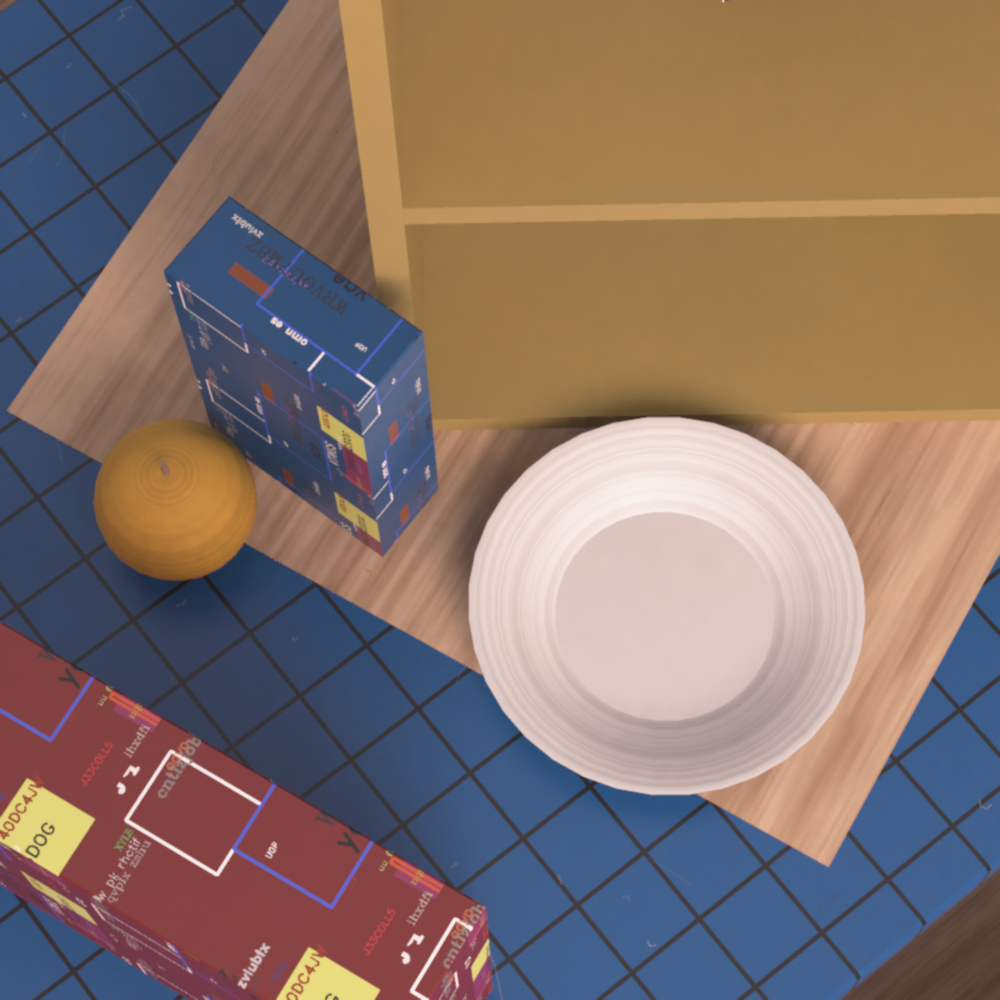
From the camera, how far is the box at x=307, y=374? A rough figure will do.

Approximately 37 in.

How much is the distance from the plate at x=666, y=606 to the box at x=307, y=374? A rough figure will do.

Approximately 8 in.

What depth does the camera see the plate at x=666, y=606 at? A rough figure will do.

Approximately 42 in.

